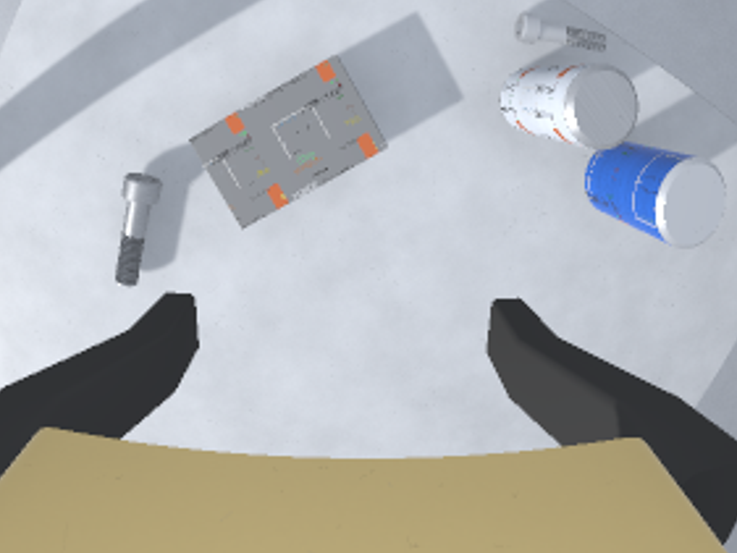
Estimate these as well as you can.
The scene depth at the bolt @ (135, 224) is forty-one centimetres.
The scene depth at the box @ (289, 142) is thirty-nine centimetres.
The scene depth at the can @ (573, 103) is thirty centimetres.
The scene depth at pixel (195, 404) is fifty centimetres.
The scene depth at pixel (580, 297) is fifty centimetres.
The scene depth at pixel (586, 310) is fifty centimetres.
